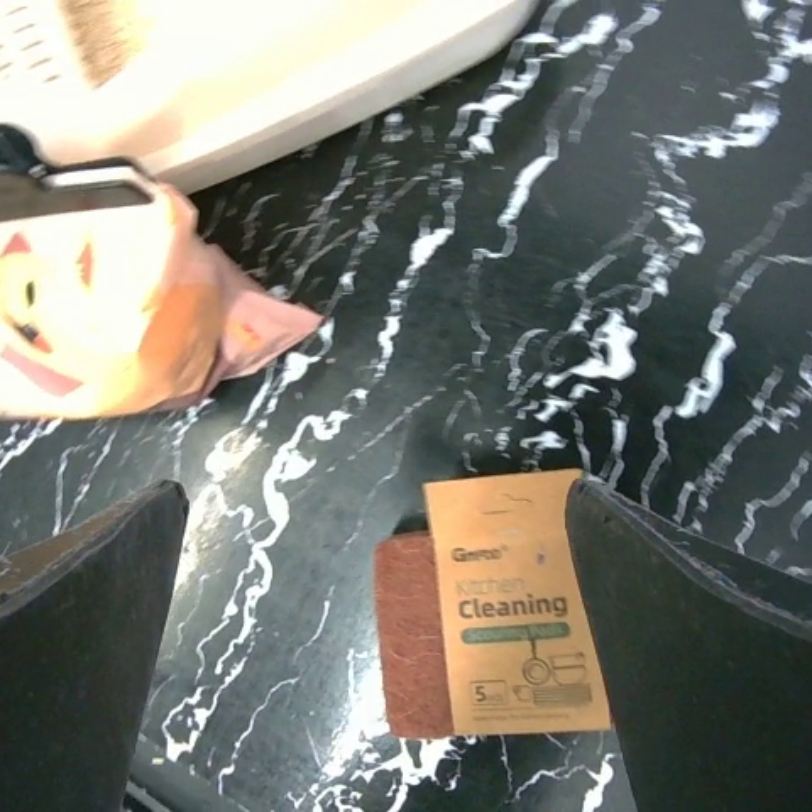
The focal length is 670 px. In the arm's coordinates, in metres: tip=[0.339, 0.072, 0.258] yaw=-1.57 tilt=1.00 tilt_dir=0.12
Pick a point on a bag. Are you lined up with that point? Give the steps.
Bag: pixel (46, 291)
Where the gripper would land if lowered straight down: (448, 493)
Offset right in the image ≈ -0.185 m
Offset up in the image ≈ 0.096 m
Image right, in the arm's axes = (cos(yaw), sin(yaw)) = (cos(-1.57), sin(-1.57)) = (0.001, -1.000)
Image up, in the arm's axes = (-sin(yaw), cos(yaw)) = (1.000, 0.001)
Move = offset right × image right + offset up × image up = -0.185 × (0.001, -1.000) + 0.096 × (1.000, 0.001) = (0.096, 0.185) m
Target = tip + move = (0.339, 0.072) + (0.096, 0.185) = (0.435, 0.257) m
Length of the move = √(0.096² + 0.185²) = 0.208 m
Lined up (within 0.02 m)? 0.208 ≥ 0.02, so no
